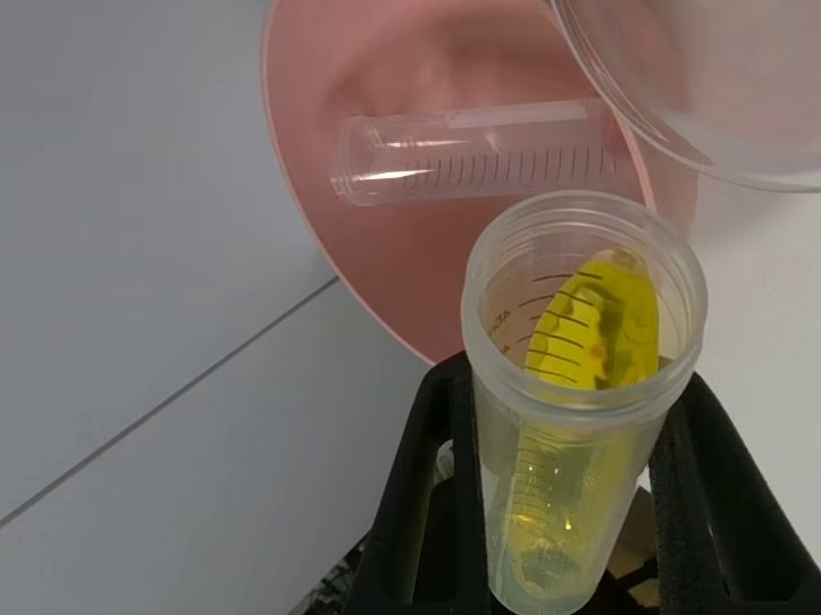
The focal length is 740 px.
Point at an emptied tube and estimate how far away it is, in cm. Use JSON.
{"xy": [476, 153], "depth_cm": 25.5}
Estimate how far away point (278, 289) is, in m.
0.413
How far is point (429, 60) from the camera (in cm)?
25.7
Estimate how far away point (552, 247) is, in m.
0.114
